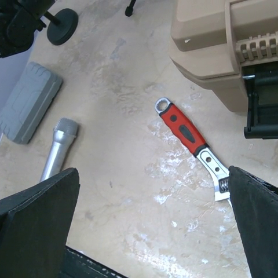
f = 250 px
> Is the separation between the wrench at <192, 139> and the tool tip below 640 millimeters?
yes
